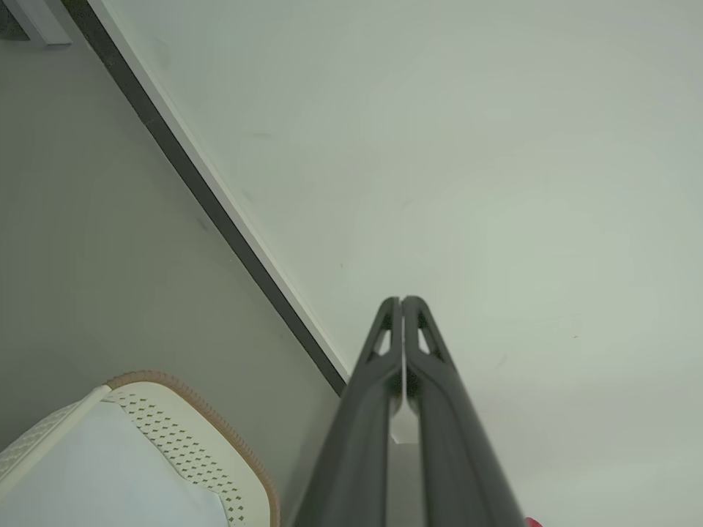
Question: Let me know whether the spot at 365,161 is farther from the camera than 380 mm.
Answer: yes

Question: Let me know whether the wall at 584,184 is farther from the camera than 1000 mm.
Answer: no

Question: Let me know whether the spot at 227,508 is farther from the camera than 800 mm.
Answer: no

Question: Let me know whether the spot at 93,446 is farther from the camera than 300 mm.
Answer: yes

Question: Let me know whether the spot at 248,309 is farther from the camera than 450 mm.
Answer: yes

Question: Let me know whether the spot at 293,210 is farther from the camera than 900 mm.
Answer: no

